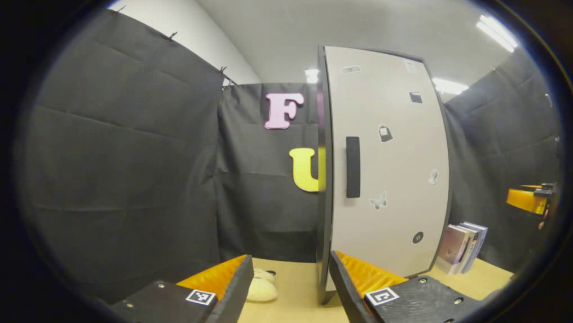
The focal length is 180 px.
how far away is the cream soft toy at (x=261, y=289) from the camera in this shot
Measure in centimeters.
The camera is 52.4 centimetres from the cream soft toy at (x=261, y=289).
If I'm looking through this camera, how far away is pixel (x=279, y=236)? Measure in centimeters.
I'd say 112.5 centimetres.
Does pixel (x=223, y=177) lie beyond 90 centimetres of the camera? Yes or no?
Yes.
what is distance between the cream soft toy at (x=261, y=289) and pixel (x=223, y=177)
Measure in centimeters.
About 87.2 centimetres.
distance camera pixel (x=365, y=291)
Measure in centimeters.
7.5 centimetres or so.
